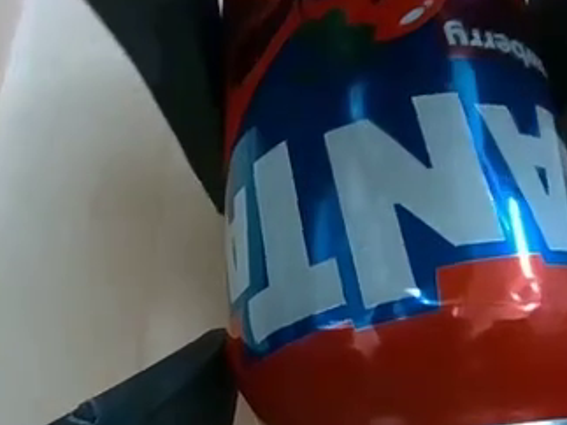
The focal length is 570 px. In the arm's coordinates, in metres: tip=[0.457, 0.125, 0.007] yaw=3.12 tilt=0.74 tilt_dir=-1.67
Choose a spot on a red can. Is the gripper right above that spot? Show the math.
Red can: pixel (415, 248)
Where the gripper would land: (421, 361)
Offset right in the image: about -0.006 m
Offset up in the image: about 0.007 m
Image right, in the arm's axes = (cos(yaw), sin(yaw)) = (cos(3.12), sin(3.12)) = (-1.000, 0.022)
Image up, in the arm's axes = (-sin(yaw), cos(yaw)) = (-0.022, -1.000)
Move = offset right * image right + offset up * image up = -0.006 * (-1.000, 0.022) + 0.007 * (-0.022, -1.000) = (0.006, -0.007) m
Target = tip + move = (0.457, 0.125) + (0.006, -0.007) = (0.463, 0.118) m
Distance to move = sqrt(0.006^2 + (-0.007)^2) = 0.009 m
Lined up (within 0.02 m)? 0.009 < 0.02, so yes
